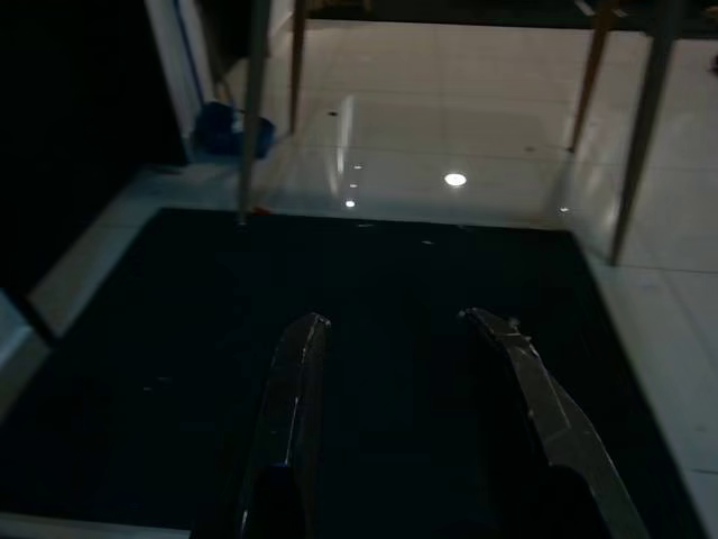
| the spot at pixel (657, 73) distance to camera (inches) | 40.0 |
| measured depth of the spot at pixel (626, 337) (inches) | 42.3 |
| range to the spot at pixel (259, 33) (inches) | 42.0 |
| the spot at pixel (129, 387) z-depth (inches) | 37.7 |
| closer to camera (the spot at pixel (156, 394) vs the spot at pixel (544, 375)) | spot at pixel (544, 375) |
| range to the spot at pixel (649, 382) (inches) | 38.9 |
